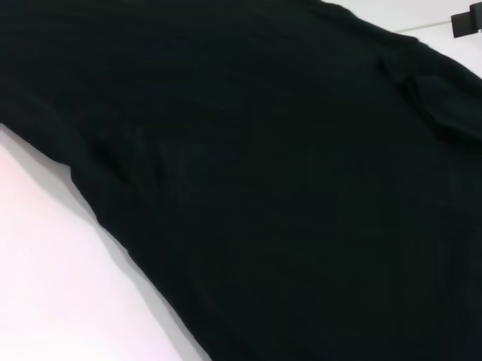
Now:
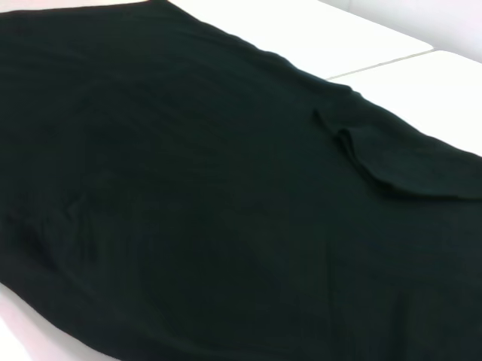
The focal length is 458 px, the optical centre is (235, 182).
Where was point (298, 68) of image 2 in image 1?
[362, 20]
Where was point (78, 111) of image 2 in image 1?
[146, 52]
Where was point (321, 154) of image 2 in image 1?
[384, 100]
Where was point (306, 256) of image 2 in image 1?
[366, 190]
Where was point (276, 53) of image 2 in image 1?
[340, 5]
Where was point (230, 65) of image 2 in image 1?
[292, 14]
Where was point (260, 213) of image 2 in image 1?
[321, 150]
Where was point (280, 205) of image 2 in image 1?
[341, 144]
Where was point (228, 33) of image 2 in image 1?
out of view
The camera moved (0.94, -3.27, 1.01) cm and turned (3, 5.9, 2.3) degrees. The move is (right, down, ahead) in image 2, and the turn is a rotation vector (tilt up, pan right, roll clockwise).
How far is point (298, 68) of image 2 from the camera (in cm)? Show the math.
Match in image 1: (362, 20)
Lens distortion: small
Without the rotation = (362, 20) rotated by (-3, -5.9, -2.3) degrees = (305, 46)
Parallax in y = 46 - 68 = -22 px
Pixels from centre = 46 - 182 = -136 px
Depth = (focal length * move down - pixels from centre * move ahead) / parallax = (458 * (-3.27) - (-136) * 1.01) / (-22) = (-1497.66 - (-137.36)) / (-22) = -1360.3 / (-22) = 61.8 cm
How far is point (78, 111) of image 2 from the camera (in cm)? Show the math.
Match in image 1: (146, 52)
Lens distortion: small
Without the rotation = (146, 52) rotated by (-3, -5.9, -2.3) degrees = (93, 79)
Parallax in y = 79 - 111 = -32 px
Pixels from centre = 79 - 182 = -103 px
Depth = (focal length * move down - pixels from centre * move ahead) / parallax = (458 * (-3.27) - (-103) * 1.01) / (-32) = (-1497.66 - (-104.03)) / (-32) = -1393.63 / (-32) = 43.6 cm
